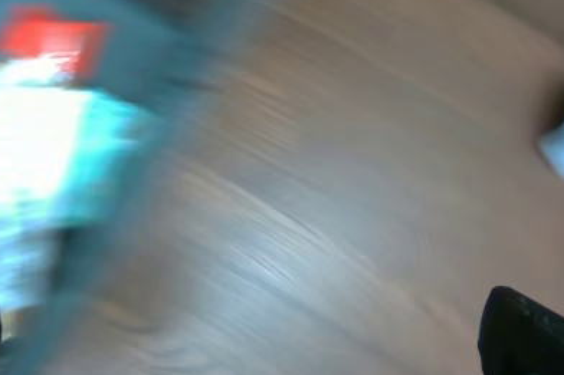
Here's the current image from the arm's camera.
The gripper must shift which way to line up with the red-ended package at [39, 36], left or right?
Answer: left
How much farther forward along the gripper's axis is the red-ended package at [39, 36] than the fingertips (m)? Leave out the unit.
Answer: 0.382
